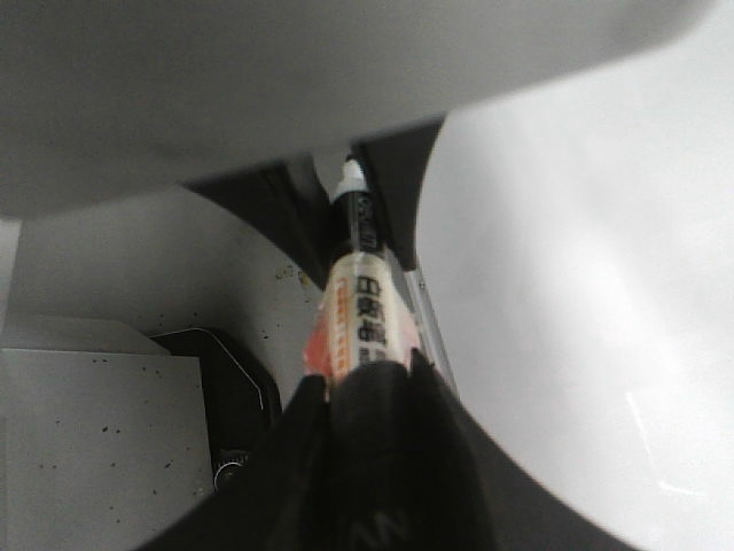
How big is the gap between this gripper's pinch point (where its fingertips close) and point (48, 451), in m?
0.545

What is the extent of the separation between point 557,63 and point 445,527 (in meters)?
0.076

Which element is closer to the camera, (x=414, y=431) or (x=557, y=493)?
(x=414, y=431)

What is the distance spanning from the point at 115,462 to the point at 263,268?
584 mm

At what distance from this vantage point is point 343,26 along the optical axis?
8.1 cm

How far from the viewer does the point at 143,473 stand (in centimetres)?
66.8

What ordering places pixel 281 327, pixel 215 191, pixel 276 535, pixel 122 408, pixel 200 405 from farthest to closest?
1. pixel 281 327
2. pixel 200 405
3. pixel 122 408
4. pixel 215 191
5. pixel 276 535

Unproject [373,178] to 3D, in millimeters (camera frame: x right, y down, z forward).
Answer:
(2, -20, 138)

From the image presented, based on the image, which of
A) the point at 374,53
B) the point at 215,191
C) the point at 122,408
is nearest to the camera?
the point at 374,53

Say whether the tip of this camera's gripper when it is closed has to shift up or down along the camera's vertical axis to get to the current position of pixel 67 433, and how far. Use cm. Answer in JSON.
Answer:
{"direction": "down", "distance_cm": 13.9}

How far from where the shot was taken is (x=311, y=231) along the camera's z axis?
0.506ft

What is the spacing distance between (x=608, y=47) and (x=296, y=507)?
9.0 cm

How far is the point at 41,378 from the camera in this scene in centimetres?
56.2

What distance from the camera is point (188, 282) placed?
115.6 cm

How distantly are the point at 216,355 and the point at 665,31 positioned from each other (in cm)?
91.9

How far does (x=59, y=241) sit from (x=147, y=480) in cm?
70.5

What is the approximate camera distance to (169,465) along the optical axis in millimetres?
723

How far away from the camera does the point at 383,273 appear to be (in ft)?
0.505

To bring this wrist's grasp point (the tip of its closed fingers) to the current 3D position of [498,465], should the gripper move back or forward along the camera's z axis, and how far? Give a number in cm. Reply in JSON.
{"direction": "back", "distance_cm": 3.8}

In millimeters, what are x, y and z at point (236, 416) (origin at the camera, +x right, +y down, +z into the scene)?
(-206, 250, 922)

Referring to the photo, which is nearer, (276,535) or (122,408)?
(276,535)

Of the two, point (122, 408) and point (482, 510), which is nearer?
point (482, 510)

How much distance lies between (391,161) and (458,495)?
3.20 inches

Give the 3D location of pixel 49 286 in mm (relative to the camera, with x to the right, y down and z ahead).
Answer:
(-632, 48, 1148)

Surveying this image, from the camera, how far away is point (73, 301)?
3.726 feet

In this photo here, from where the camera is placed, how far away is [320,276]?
0.164 m

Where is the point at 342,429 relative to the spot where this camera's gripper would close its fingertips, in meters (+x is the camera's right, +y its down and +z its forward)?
(-0.007, -0.001, -0.011)
